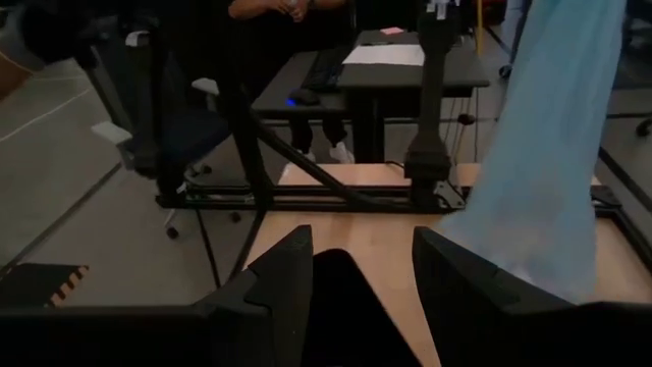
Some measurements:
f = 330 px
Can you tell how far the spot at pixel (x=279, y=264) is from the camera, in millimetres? 77 millimetres
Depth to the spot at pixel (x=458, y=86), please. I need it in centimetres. 84.3 centimetres
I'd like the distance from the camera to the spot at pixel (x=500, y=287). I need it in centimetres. 6.4 centimetres
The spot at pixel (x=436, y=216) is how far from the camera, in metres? 0.709 metres
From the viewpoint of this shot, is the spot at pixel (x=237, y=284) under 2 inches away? no
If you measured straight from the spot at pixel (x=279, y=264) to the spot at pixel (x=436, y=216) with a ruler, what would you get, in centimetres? 67.9 centimetres
